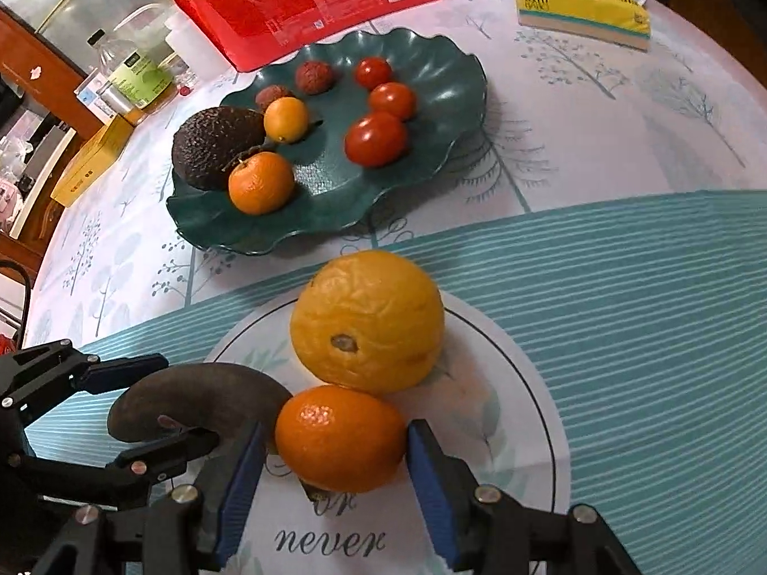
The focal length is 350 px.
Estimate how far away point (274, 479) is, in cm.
15.0
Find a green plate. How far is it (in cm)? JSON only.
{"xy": [452, 135], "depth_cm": 14.4}
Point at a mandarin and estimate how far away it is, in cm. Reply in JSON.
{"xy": [340, 437], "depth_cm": 10.6}
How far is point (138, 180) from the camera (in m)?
0.335
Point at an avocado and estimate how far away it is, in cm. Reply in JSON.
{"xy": [215, 146], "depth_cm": 19.0}
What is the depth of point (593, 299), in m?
0.118
